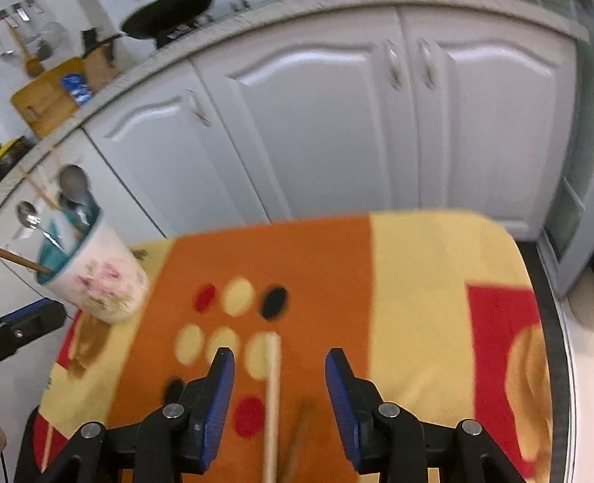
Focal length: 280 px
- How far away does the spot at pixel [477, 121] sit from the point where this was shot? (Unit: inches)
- I'd estimate 19.8 in.
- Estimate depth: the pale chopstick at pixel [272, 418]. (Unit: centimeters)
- The pale chopstick at pixel [272, 418] sits about 17.5 cm away.
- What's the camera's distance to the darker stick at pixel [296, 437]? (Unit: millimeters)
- About 164 mm.
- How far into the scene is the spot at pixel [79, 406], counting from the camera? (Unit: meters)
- That's 0.220 m.
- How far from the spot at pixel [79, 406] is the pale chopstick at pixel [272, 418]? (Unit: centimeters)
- ~25.6 cm
